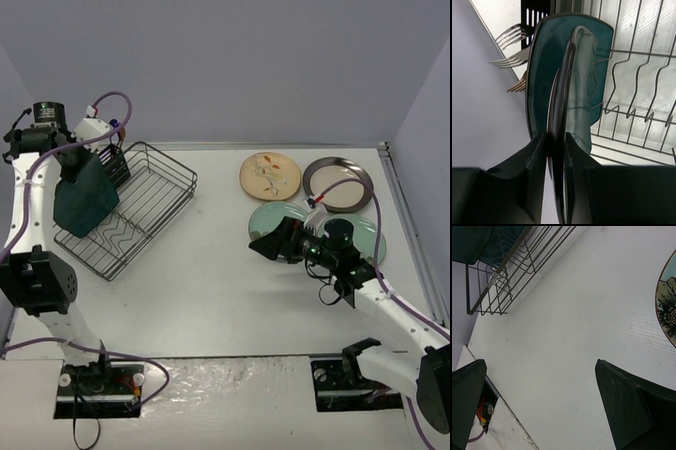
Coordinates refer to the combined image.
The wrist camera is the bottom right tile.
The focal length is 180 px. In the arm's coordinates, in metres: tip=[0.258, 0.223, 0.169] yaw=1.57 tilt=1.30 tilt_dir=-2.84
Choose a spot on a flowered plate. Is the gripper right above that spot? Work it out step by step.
Flowered plate: at (674, 317)
Spot straight below the gripper: (629, 376)
Offset right in the picture ≈ 0.068 m
Offset up in the picture ≈ 0.062 m
Picture right, in the arm's axes = (cos(yaw), sin(yaw)) = (cos(1.57), sin(1.57)) = (0.001, 1.000)
Picture up, in the arm's axes = (-sin(yaw), cos(yaw)) = (-1.000, 0.001)
Move = offset right * picture right + offset up * picture up = 0.068 * (0.001, 1.000) + 0.062 * (-1.000, 0.001) = (-0.062, 0.068) m
Goal = tip + move = (0.258, 0.223) + (-0.062, 0.068) = (0.196, 0.291) m
Distance to move = sqrt((-0.062)^2 + 0.068^2) = 0.092 m
Lined up (within 0.02 m)? 0.092 >= 0.02, so no
